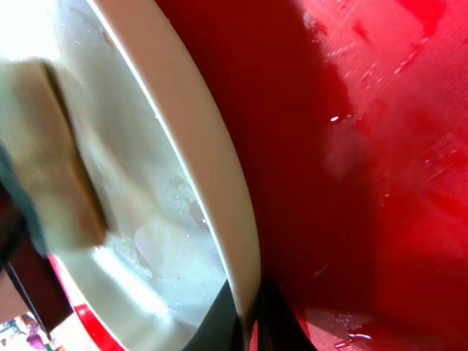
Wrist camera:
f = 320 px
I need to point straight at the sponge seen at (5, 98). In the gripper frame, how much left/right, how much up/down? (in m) Move the gripper 0.088 m left and 0.049 m up.
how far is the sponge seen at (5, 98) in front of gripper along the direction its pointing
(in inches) About 1.6 in.
